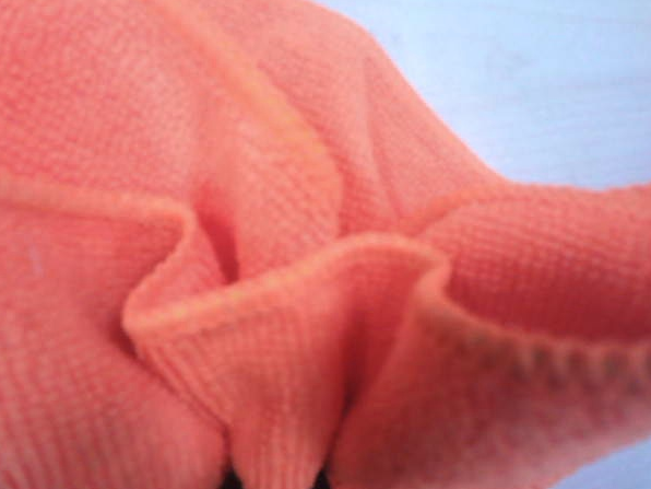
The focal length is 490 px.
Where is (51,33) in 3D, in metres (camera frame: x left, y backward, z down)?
(0.042, -0.077, -0.033)

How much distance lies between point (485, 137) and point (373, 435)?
0.081m

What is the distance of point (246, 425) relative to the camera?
7.5 cm

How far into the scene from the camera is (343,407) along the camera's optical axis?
0.263 feet

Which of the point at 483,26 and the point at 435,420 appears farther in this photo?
the point at 483,26

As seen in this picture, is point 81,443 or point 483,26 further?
point 483,26

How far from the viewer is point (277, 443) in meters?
0.075

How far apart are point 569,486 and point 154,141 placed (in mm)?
123

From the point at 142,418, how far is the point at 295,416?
2.2 cm

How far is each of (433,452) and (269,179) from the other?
4.6 centimetres

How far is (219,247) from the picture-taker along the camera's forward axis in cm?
8.4

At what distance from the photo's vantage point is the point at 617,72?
13.4cm

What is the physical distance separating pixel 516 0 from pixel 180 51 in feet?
0.303

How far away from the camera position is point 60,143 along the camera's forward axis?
0.258ft

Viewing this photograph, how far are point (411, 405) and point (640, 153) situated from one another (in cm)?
11.0

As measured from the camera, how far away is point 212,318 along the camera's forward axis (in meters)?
0.069

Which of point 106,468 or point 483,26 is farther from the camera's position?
point 483,26

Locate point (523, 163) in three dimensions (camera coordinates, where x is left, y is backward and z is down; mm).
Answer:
(-50, -125, -20)

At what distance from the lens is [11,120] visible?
0.076m

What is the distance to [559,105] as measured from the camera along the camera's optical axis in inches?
5.08

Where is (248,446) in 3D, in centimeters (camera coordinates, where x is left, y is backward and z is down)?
(1.2, -7.5, 3.1)
